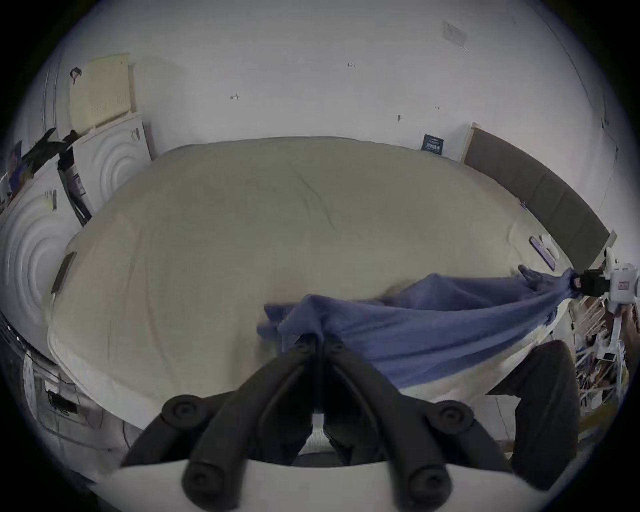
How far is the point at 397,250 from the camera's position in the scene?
304 millimetres

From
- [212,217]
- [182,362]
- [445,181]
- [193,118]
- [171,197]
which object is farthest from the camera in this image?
[193,118]

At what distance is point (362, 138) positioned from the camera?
1.00 meters

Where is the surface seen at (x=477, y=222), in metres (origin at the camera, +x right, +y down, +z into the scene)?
(0.458, -0.100, 0.419)

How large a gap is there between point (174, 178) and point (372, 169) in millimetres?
681

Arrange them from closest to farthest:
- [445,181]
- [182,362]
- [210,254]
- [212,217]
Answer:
1. [182,362]
2. [210,254]
3. [212,217]
4. [445,181]

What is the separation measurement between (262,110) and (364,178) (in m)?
0.81

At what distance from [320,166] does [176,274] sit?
488 mm

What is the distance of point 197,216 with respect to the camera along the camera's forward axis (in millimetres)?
338

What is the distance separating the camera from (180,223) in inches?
12.68

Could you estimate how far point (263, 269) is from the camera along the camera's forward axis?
26.1cm

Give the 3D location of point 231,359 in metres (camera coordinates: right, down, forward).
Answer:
(-0.099, 0.114, 0.176)

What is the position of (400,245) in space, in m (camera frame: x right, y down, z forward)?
(0.142, -0.021, 0.314)

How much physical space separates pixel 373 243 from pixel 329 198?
0.516 ft

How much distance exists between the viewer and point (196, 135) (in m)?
0.85

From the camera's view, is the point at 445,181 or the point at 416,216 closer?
the point at 416,216

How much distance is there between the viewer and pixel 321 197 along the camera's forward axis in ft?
1.32

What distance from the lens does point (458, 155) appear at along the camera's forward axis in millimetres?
1044

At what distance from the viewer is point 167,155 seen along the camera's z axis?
0.70 meters

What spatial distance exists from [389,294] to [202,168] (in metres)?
0.68

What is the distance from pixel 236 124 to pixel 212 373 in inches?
47.14

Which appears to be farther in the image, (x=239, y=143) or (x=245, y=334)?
(x=239, y=143)
